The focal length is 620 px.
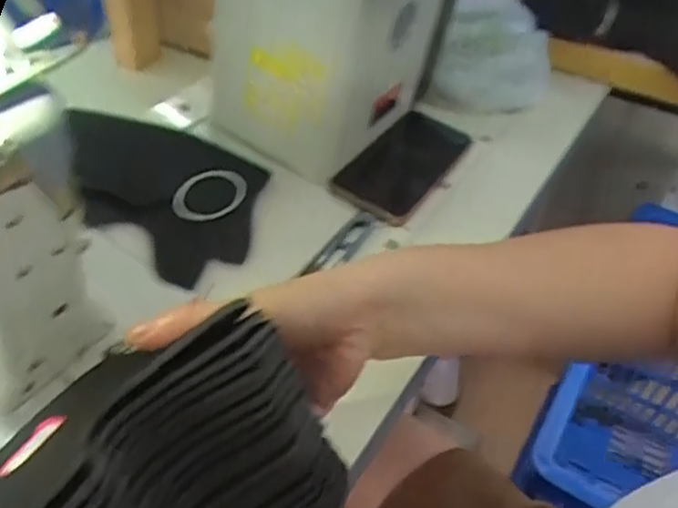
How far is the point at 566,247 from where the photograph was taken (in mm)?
332

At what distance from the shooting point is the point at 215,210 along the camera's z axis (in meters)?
0.475

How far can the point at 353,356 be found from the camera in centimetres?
32.4

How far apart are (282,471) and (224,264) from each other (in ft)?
0.757

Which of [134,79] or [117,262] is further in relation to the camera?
[134,79]

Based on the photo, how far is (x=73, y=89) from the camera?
0.642 metres

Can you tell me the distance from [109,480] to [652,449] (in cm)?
100.2

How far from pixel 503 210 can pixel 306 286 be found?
38.7 centimetres

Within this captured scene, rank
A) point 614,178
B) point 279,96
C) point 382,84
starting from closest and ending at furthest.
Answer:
point 279,96 < point 382,84 < point 614,178

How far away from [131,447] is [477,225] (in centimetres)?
49.9

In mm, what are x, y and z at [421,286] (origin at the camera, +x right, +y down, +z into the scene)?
(43, 17, 327)

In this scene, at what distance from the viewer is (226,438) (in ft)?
0.852

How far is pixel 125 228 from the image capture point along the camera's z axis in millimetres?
461

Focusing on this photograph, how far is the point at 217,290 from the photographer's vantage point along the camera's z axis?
448mm

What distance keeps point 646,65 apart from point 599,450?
59.6 centimetres

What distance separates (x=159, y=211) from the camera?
472 millimetres

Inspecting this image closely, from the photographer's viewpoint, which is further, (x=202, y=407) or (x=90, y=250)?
(x=90, y=250)

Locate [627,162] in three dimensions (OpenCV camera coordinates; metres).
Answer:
(0.422, -0.134, 0.911)

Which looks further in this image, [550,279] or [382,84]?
[382,84]

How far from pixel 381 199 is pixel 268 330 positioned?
0.372 m

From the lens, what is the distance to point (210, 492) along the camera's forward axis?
258 mm

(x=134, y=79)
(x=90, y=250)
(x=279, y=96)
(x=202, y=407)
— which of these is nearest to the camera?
(x=202, y=407)

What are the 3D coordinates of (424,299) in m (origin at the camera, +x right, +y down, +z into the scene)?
(0.045, 0.024, 0.328)
